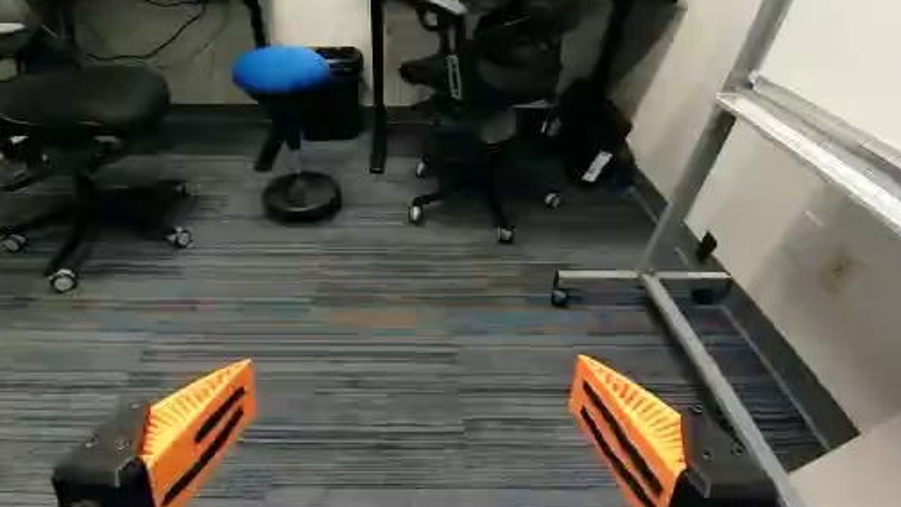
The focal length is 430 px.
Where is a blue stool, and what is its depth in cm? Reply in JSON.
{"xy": [282, 76], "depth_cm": 132.4}
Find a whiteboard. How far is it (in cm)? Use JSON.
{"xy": [866, 43], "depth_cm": 66.9}
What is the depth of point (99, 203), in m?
1.605
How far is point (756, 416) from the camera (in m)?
1.058
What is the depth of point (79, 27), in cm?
210.6
